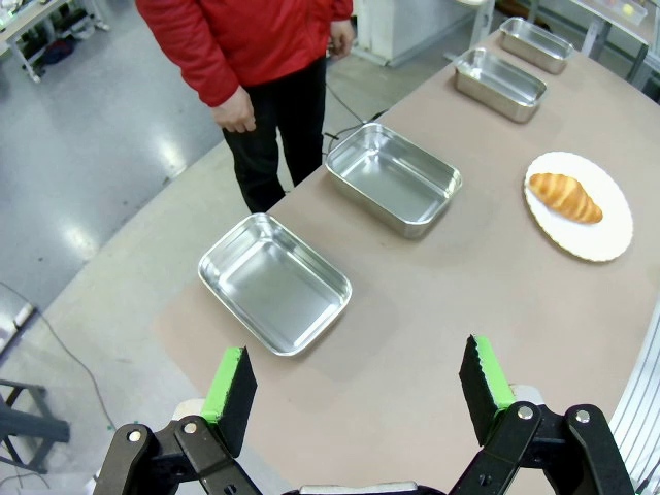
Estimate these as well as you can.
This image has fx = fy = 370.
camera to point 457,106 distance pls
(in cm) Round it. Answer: About 67 centimetres
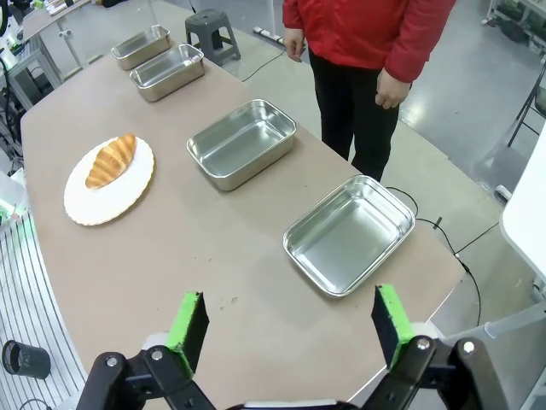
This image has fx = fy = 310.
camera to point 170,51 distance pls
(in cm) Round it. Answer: About 74 centimetres
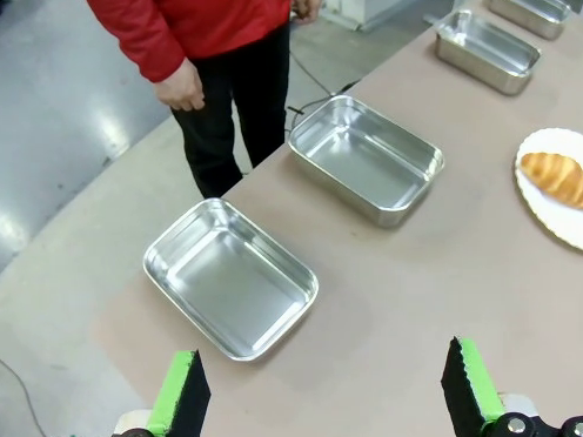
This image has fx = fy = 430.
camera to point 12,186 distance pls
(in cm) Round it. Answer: About 182 centimetres
